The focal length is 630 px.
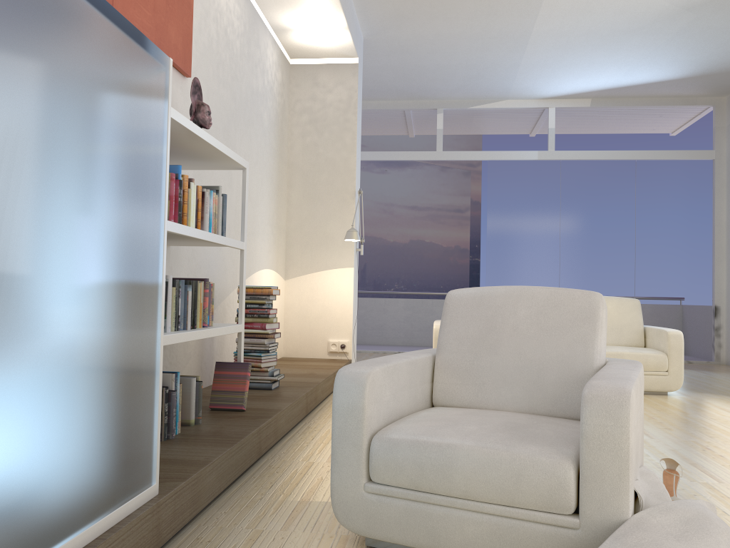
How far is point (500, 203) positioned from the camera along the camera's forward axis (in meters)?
8.82

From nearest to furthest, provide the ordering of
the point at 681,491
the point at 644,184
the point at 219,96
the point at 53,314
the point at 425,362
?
1. the point at 53,314
2. the point at 425,362
3. the point at 681,491
4. the point at 219,96
5. the point at 644,184

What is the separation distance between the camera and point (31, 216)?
1.35 meters

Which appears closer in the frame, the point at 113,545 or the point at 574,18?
the point at 113,545

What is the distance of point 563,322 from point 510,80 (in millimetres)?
6345

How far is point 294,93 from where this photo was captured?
6528mm

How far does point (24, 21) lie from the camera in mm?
1322

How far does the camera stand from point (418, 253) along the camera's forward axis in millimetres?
14961

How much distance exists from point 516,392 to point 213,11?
3.37 m

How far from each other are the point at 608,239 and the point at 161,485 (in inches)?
305

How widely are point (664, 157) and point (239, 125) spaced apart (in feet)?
20.5

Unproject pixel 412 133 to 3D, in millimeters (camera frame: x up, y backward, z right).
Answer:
(2303, -10391, 779)

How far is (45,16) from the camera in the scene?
1390mm

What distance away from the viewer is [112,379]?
171 centimetres

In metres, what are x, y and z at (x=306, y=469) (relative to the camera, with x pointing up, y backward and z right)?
(-0.90, -2.91, -0.27)

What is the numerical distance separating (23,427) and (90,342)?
0.30m

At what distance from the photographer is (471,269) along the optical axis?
16455mm

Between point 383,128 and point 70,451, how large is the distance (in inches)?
358

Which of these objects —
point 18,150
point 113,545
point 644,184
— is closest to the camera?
point 18,150

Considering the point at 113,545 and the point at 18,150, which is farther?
the point at 113,545

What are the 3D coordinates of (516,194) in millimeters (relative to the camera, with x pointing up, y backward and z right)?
(1106, -8800, 2109)

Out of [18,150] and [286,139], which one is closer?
[18,150]

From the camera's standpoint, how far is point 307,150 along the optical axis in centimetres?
649
